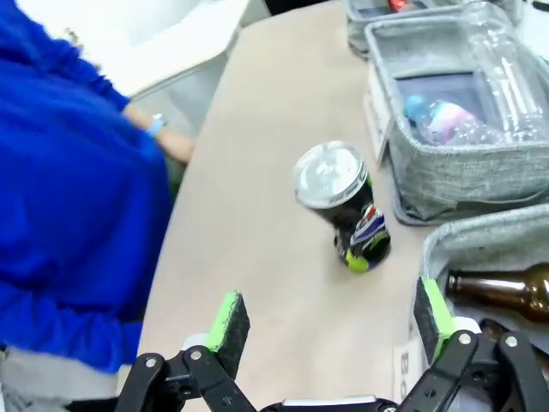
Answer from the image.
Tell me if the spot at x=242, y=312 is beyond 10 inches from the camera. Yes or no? No.
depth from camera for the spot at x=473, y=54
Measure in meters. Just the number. 0.367
